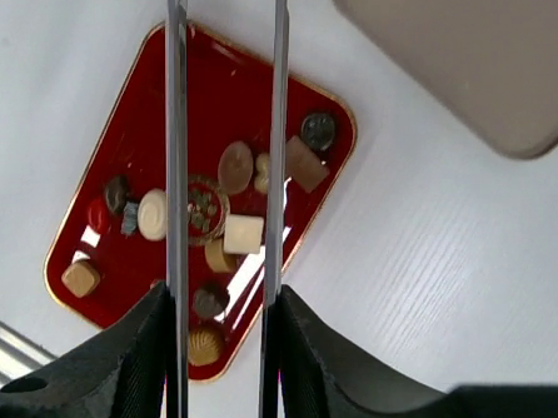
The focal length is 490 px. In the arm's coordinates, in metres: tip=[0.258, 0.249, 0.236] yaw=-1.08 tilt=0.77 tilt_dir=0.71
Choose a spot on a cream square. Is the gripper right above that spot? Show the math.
Cream square: at (243, 228)
Going straight down, the gripper lands at: (290, 222)
Gap right in the image ≈ -0.034 m
Gap up in the image ≈ -0.004 m
Image right, in the arm's axes = (cos(yaw), sin(yaw)) = (cos(-1.08), sin(-1.08)) = (0.471, -0.882)
Image up, in the arm's axes = (-sin(yaw), cos(yaw)) = (0.882, 0.471)
Move = gap right × image right + gap up × image up = -0.034 × (0.471, -0.882) + (-0.004) × (0.882, 0.471) = (-0.020, 0.028) m
Target = tip + move = (0.258, 0.249) + (-0.020, 0.028) = (0.238, 0.277) m
Distance to move = √((-0.020)² + 0.028²) = 0.034 m
Lined up (within 0.02 m)? 0.034 ≥ 0.02, so no
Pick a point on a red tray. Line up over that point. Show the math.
Red tray: at (228, 78)
Going straight down, the gripper lands at: (290, 222)
Gap right in the image ≈ -0.047 m
Gap up in the image ≈ 0.105 m
Image right, in the arm's axes = (cos(yaw), sin(yaw)) = (cos(-1.08), sin(-1.08)) = (0.471, -0.882)
Image up, in the arm's axes = (-sin(yaw), cos(yaw)) = (0.882, 0.471)
Move = gap right × image right + gap up × image up = -0.047 × (0.471, -0.882) + 0.105 × (0.882, 0.471) = (0.070, 0.091) m
Target = tip + move = (0.258, 0.249) + (0.070, 0.091) = (0.328, 0.340) m
Distance to move = √(0.070² + 0.091²) = 0.115 m
Lined up already (within 0.02 m)? 0.115 ≥ 0.02, so no
